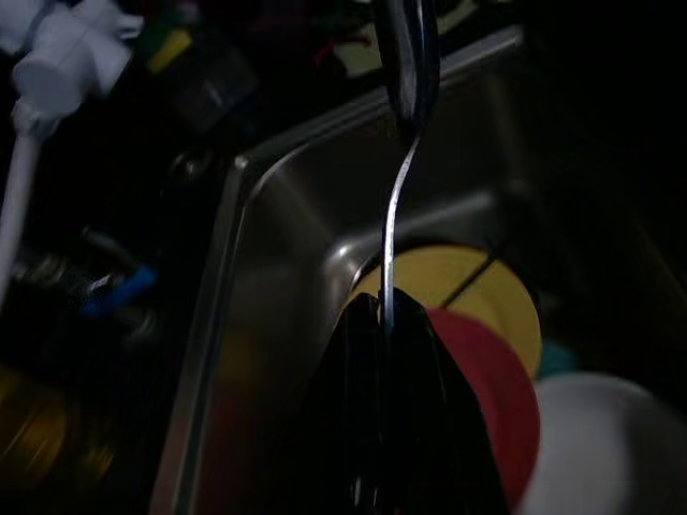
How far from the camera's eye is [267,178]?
0.48m

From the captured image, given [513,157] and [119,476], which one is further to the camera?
[513,157]

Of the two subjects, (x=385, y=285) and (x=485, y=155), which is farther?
(x=485, y=155)

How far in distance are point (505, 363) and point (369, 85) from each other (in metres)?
0.34

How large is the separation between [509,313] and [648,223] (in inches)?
5.54

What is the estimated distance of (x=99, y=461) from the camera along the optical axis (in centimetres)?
30.8

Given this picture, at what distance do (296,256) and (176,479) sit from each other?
0.28 metres

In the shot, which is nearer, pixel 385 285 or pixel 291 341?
pixel 385 285

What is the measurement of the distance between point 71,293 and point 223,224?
0.15 m

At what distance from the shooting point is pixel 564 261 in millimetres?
445

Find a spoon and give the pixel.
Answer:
(391, 223)

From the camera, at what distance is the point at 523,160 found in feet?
1.62

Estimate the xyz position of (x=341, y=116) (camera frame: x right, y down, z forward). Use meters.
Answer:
(-0.005, -0.157, 0.482)

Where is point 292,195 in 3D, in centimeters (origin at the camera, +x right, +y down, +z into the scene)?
(-6.3, -7.2, 50.8)

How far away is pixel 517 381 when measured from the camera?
1.173ft

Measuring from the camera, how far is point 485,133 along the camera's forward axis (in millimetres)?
478

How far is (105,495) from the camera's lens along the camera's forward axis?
29.5 centimetres

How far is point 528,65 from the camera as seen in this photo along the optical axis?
419 millimetres
